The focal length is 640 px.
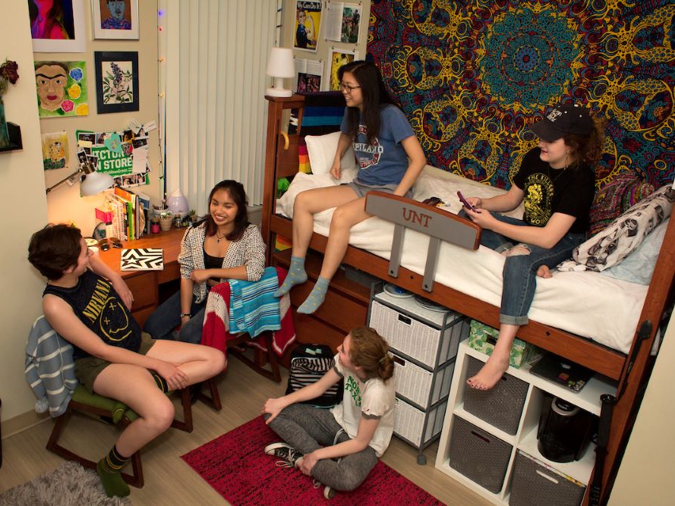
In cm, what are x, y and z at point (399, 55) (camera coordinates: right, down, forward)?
(33, -106, 343)

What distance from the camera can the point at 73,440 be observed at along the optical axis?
2.73 metres

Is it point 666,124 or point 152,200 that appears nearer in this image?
point 666,124

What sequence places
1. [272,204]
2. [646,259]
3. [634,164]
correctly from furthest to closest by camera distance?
[272,204] > [634,164] > [646,259]

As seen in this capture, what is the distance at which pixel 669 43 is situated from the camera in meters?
2.58

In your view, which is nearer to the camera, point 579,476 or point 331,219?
point 579,476

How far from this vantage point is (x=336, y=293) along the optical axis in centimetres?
304

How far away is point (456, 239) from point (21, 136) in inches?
65.7

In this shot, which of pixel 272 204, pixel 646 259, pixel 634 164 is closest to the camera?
pixel 646 259

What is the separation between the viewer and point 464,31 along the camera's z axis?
3.16 metres

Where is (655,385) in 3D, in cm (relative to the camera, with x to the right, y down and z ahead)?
(103, 43, 206)

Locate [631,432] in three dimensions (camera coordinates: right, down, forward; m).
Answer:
(1.00, 0.61, 2.18)

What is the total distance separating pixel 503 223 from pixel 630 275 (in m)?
0.48

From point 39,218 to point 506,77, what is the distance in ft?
7.17

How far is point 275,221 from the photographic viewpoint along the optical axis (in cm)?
329

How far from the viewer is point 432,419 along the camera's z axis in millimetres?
2794

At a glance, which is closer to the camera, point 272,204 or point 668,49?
point 668,49

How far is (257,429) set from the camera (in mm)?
2874

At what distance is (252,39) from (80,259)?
1.87 meters

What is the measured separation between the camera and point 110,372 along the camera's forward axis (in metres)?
2.43

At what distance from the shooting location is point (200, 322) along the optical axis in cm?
292

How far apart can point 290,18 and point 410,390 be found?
7.65 ft

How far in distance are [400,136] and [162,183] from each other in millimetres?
1419
